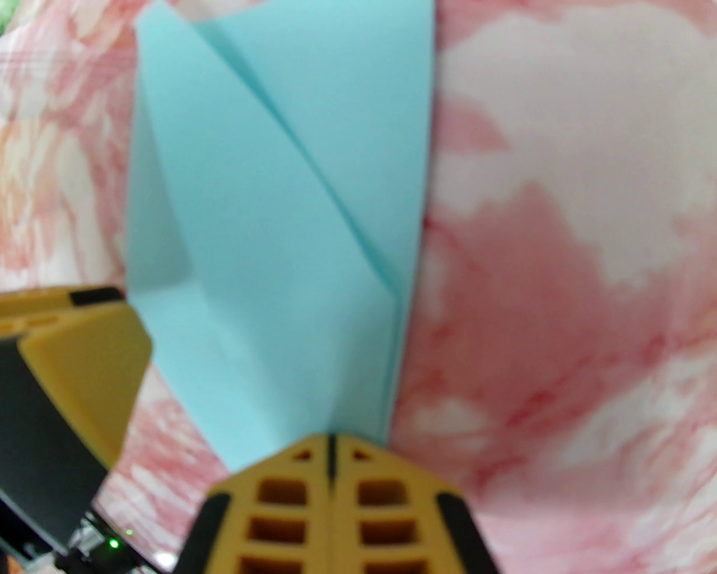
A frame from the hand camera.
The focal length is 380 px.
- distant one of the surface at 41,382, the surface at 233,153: the surface at 233,153
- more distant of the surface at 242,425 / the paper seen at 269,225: the surface at 242,425
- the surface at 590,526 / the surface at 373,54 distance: 13 centimetres
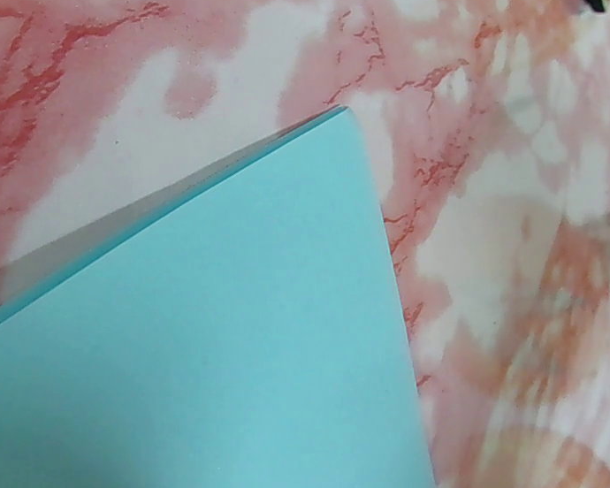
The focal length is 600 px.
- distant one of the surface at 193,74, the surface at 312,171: the surface at 312,171
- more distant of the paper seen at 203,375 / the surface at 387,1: the surface at 387,1
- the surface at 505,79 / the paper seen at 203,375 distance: 15 centimetres
